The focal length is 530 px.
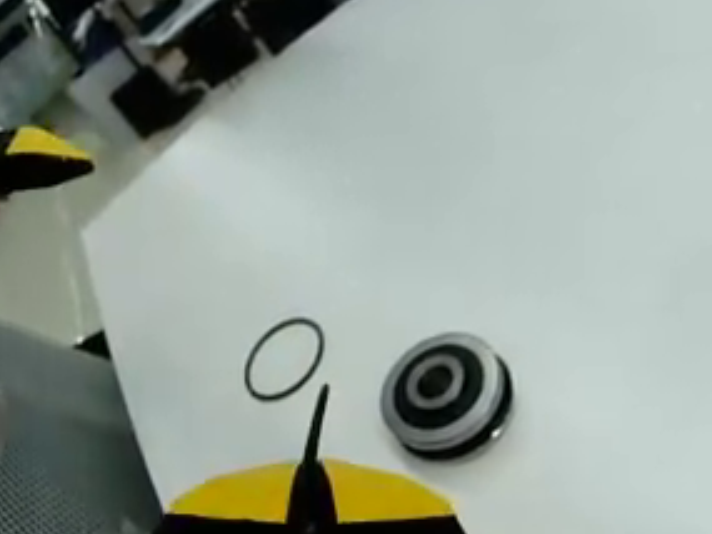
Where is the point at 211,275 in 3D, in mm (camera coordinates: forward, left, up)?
(323, 90, -7)

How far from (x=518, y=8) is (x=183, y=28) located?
0.42 metres

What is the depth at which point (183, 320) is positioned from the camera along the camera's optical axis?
305 millimetres

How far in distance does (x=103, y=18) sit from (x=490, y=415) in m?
3.88

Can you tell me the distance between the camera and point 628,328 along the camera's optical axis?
0.536 ft

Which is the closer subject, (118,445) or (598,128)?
(598,128)

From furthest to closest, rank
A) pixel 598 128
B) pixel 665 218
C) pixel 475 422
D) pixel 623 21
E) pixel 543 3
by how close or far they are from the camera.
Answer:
1. pixel 543 3
2. pixel 623 21
3. pixel 598 128
4. pixel 665 218
5. pixel 475 422

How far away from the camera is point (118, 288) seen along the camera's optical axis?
1.254ft

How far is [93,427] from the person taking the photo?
288 mm

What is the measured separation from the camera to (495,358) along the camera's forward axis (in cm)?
16.4

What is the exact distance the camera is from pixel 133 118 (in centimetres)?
338.8

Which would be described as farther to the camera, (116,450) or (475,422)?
(116,450)

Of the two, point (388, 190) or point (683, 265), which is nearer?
point (683, 265)

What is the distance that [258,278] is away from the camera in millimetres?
294

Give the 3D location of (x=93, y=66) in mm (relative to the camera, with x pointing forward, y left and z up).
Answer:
(3116, 1801, 1354)

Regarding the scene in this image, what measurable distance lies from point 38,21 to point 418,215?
5.26 m

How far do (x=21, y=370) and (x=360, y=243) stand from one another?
0.727 ft

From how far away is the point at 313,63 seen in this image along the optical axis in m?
0.51

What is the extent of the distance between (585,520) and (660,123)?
178 millimetres

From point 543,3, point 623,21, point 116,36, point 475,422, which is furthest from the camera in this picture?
point 116,36

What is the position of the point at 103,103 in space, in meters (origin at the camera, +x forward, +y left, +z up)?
(3.269, 1.766, 1.119)

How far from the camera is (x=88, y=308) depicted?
2.10 meters

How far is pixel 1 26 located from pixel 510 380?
5.50 meters
